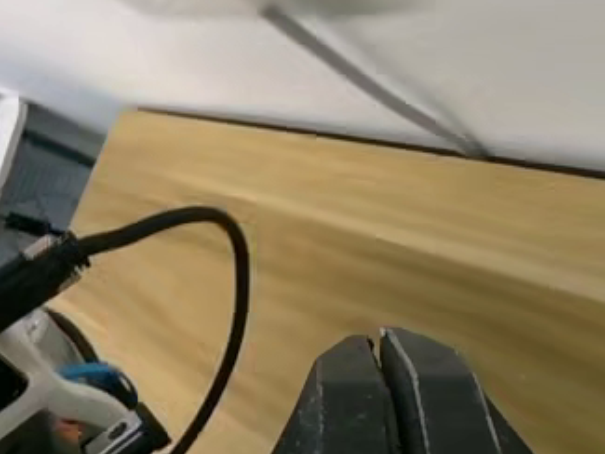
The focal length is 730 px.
camera to the spot at (471, 397) distance pls
Use millimeters. Answer in a sentence.
Answer:
It's roughly 74 millimeters from the lens.
Please report the distance between the lens and the spot at (265, 127). Use millimeters. Tell me briefly.
Answer:
583 millimeters.
Not the pixel distance, the real one: how far is the spot at (471, 397) from the spot at (507, 200), in millimeters? Answer in a sentence.
Answer:
That's roughly 314 millimeters.
Estimate how far from the lens the spot at (507, 155) is. Use millimeters. Answer in a sentence.
Answer:
It's 398 millimeters away.
What's the depth to the spot at (563, 181), in millimeters? Tell me briefly.
Answer:
356 millimeters.
